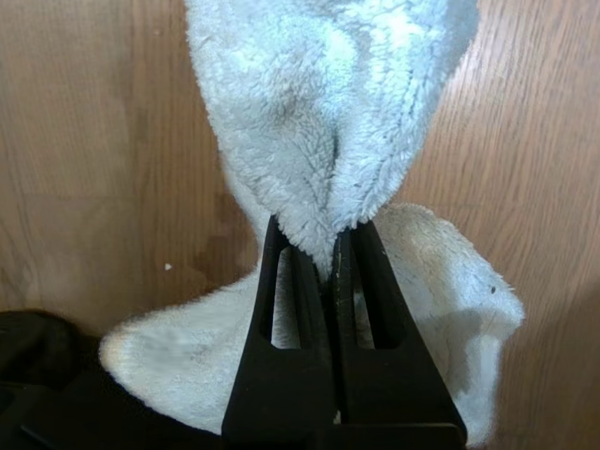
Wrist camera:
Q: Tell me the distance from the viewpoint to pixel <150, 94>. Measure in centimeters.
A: 44.7 centimeters
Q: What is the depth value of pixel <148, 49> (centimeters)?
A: 43.0 centimeters
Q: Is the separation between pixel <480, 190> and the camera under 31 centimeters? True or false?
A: false
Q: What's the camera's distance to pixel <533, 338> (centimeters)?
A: 54.6 centimeters
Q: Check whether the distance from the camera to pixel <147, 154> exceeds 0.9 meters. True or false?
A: false
